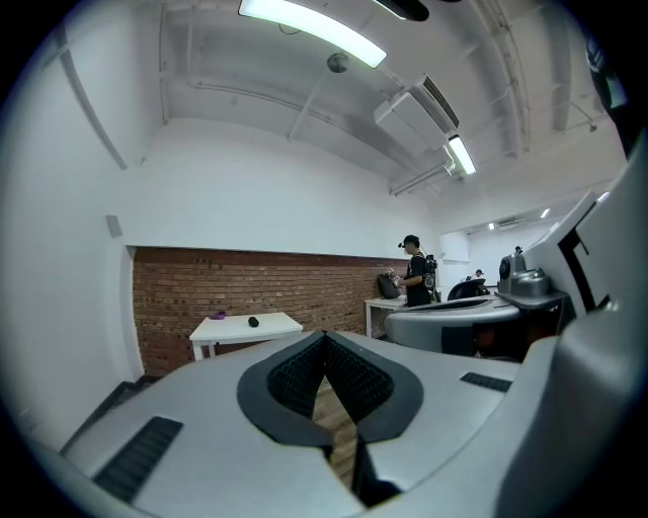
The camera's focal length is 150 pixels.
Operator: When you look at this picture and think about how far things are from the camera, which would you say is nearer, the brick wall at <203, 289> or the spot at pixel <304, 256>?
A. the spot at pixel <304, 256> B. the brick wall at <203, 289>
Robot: B. the brick wall at <203, 289>
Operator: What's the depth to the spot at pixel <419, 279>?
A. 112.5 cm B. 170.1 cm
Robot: B. 170.1 cm
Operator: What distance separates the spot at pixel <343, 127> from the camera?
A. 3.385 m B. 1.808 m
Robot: B. 1.808 m
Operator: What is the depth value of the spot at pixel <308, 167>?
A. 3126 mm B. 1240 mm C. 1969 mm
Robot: C. 1969 mm
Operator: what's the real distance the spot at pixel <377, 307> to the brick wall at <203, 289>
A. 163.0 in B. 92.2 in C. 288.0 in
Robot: B. 92.2 in
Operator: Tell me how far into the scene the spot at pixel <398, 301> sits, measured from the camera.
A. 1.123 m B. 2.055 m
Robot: B. 2.055 m
